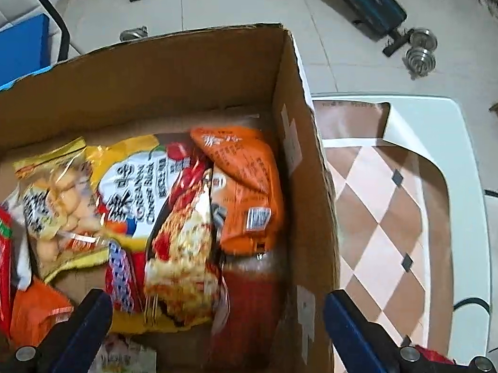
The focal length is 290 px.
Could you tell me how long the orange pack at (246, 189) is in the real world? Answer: 10.2 centimeters
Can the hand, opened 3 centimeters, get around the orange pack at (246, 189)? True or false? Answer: false
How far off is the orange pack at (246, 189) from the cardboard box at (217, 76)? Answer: 9.4 centimeters
